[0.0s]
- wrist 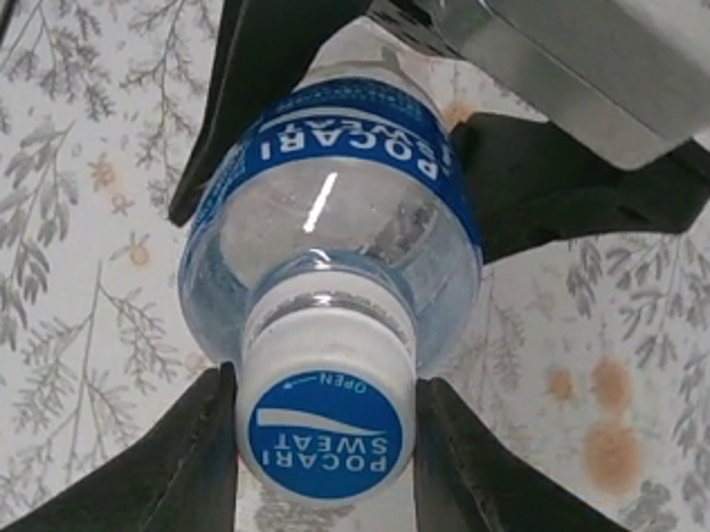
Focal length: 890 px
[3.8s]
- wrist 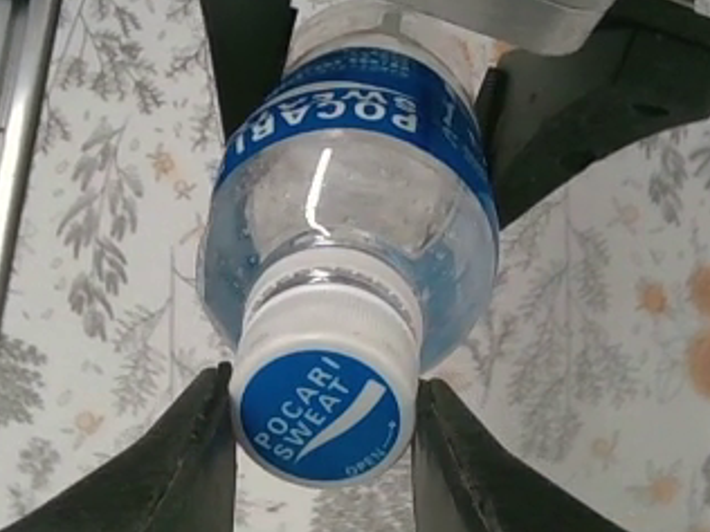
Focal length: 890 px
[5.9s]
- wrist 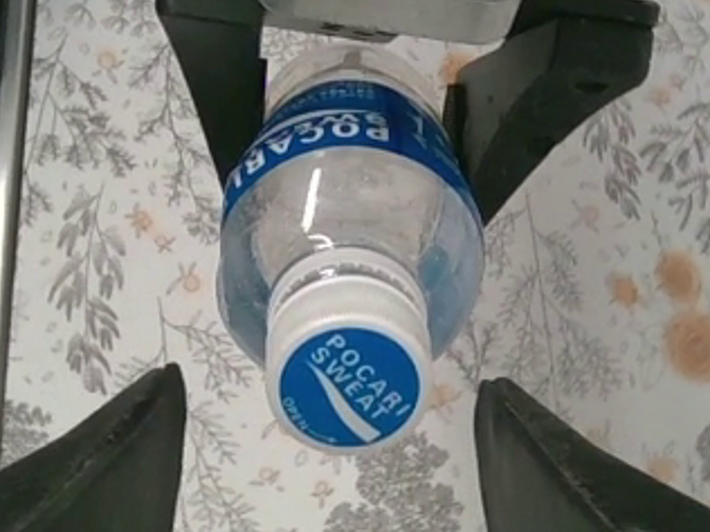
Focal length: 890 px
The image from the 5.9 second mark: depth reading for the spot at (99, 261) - 0.455 m.
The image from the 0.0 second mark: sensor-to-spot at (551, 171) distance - 0.207 m.
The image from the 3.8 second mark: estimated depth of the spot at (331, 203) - 0.161 m.
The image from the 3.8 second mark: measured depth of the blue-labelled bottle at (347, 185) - 0.162 m.
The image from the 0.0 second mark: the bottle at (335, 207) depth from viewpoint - 0.173 m.
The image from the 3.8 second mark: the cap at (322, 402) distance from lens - 0.136 m.
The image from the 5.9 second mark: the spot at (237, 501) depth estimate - 0.433 m.
